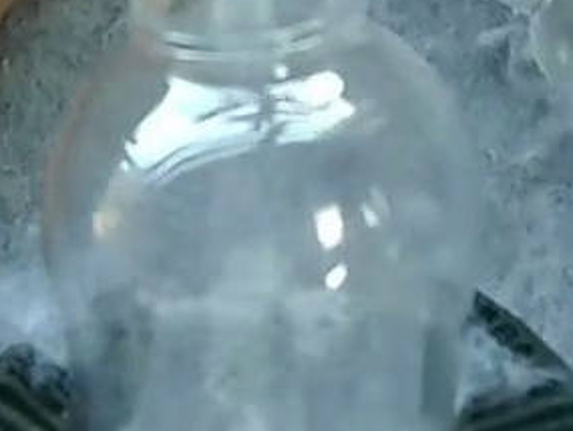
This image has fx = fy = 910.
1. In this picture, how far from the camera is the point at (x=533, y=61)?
The point at (x=533, y=61) sits about 20.9 cm away.
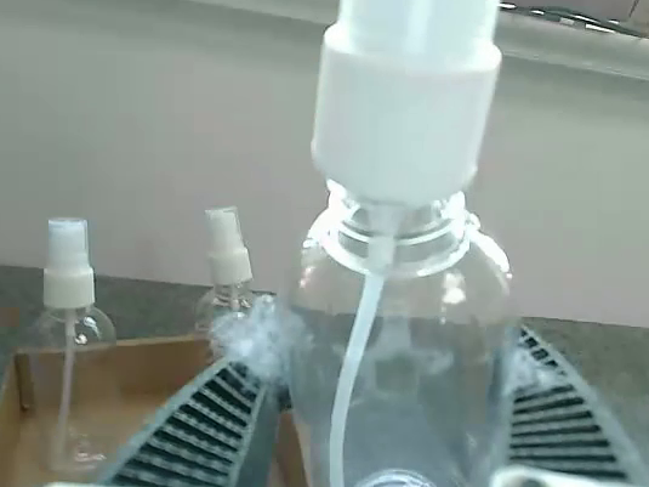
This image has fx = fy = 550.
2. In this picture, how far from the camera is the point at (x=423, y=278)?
The point at (x=423, y=278) sits about 9.7 cm away.
